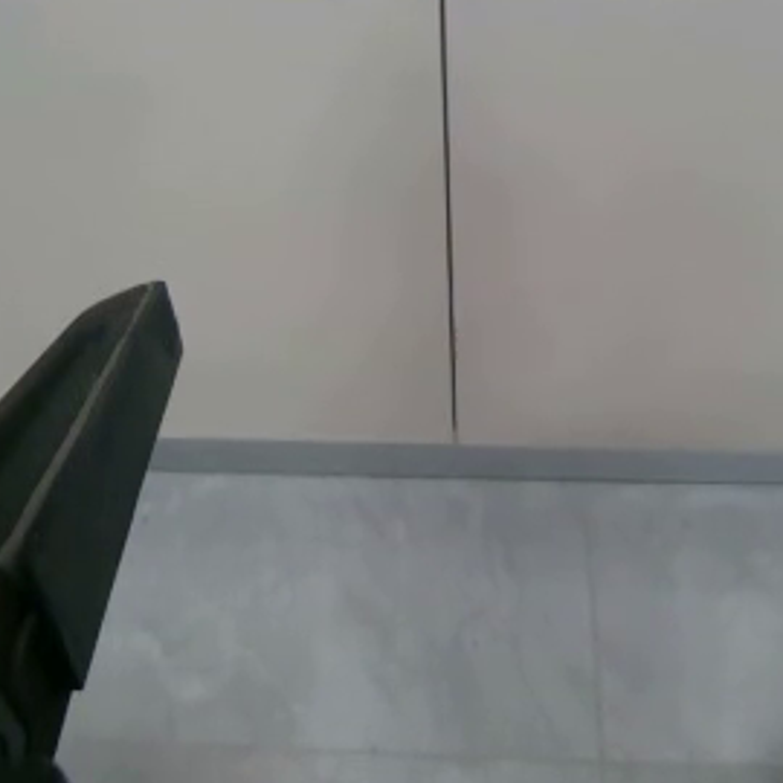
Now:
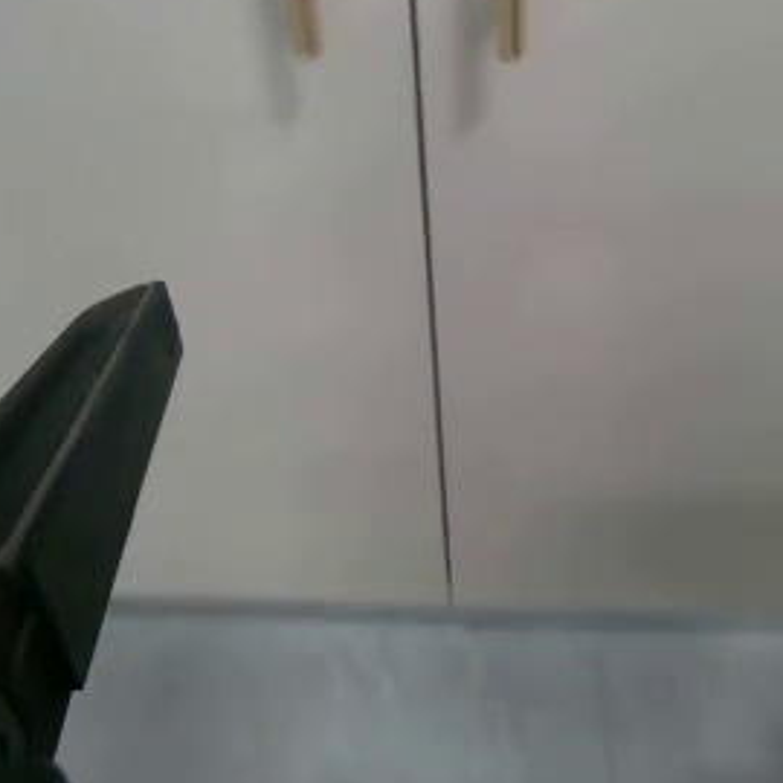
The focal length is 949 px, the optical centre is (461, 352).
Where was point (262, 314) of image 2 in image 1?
[314, 146]
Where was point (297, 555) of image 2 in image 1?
[329, 381]
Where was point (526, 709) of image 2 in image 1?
[519, 540]
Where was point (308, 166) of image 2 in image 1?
[356, 14]
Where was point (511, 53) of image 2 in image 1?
out of view
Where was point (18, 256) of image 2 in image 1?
[126, 91]
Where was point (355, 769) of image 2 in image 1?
[372, 585]
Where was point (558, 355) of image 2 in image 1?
[547, 186]
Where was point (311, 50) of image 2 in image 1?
out of view
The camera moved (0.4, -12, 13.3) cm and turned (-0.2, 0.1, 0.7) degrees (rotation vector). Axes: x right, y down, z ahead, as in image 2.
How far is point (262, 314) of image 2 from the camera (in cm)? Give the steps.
Same point in image 1: (314, 146)
Lens distortion: small
With the camera's turn undone = (314, 146) rotated by (0.2, -0.1, -0.7) degrees = (310, 144)
Disparity in y = 144 − 314 = -170 px
Pixels from centre = 144 − 352 = -208 px
Depth = (focal length × move down − pixels from centre × move ahead) / disparity = (949 × (-12) − (-208) × 13.3) / (-170) = (-11388 − (-2766.4)) / (-170) = -8621.6 / (-170) = 50.7 cm
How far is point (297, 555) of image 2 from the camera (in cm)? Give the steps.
Same point in image 1: (329, 381)
Lens distortion: small
With the camera's turn undone = (329, 381) rotated by (0.2, -0.1, -0.7) degrees = (328, 379)
Disparity in y = 379 − 555 = -176 px
Pixels from centre = 379 − 352 = 27 px
Depth = (focal length × move down − pixels from centre × move ahead) / disparity = (949 × (-12) − 27 × 13.3) / (-176) = (-11388 − 359.1) / (-176) = -11747.1 / (-176) = 66.7 cm
